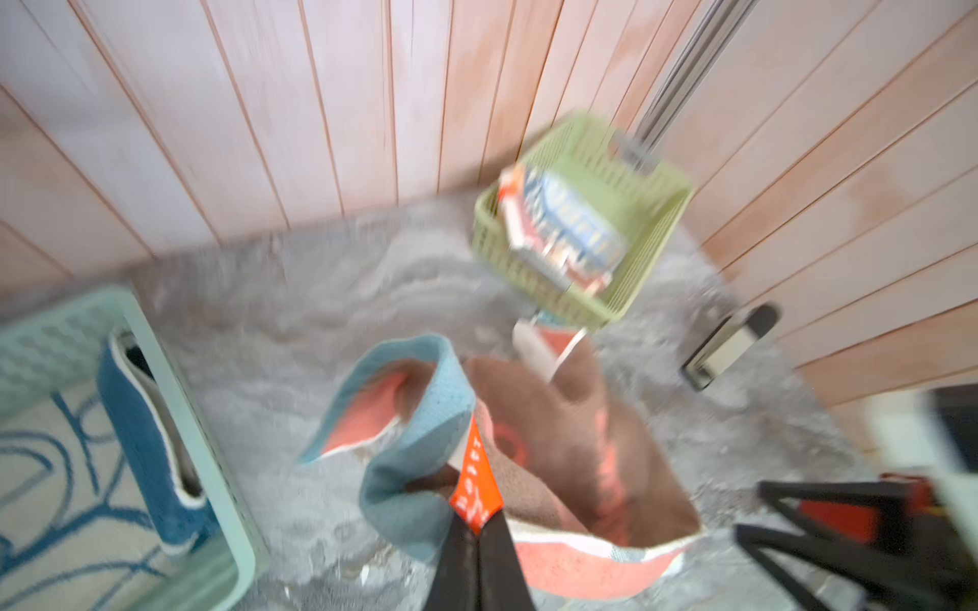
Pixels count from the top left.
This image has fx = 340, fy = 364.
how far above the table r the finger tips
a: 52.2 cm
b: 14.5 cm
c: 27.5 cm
c

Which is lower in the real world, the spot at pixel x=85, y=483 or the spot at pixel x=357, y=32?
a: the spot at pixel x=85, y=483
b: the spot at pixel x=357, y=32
a

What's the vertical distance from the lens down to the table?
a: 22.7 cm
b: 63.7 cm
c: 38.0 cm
c

